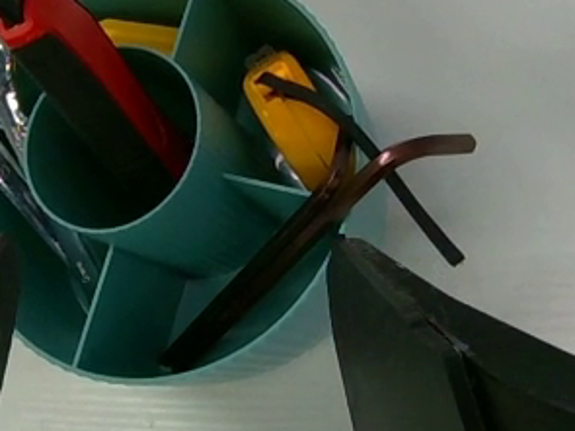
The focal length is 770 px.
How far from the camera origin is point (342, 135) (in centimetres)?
23.7

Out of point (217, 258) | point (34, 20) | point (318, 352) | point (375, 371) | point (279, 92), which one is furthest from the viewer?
point (318, 352)

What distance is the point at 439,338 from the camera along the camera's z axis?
95 millimetres

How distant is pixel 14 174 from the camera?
275 millimetres

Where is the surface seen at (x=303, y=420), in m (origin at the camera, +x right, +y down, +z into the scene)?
(0.005, 0.081, 0.318)

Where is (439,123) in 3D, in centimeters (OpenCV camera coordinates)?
(6.2, -3.9, 33.0)

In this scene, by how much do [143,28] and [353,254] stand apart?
0.591 feet

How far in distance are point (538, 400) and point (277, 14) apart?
0.219m

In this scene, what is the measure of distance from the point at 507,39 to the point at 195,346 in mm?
180

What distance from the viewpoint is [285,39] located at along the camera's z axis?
28.5 cm

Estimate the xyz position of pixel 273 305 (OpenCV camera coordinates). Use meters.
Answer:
(-0.005, 0.030, 0.267)

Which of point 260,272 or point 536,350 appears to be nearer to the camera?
point 536,350

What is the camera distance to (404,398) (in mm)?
105

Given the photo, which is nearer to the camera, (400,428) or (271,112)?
(400,428)

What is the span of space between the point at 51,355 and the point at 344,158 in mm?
114

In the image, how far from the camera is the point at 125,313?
265 mm

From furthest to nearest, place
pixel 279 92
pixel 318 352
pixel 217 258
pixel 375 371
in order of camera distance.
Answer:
pixel 318 352 > pixel 217 258 > pixel 279 92 > pixel 375 371

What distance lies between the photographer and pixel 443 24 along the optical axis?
1.111 feet

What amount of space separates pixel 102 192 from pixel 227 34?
80 millimetres

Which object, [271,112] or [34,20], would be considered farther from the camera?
[271,112]

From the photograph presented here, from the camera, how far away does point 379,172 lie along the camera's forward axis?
0.218 meters

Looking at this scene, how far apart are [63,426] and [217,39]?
186 millimetres

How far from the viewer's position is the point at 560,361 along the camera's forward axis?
90 millimetres
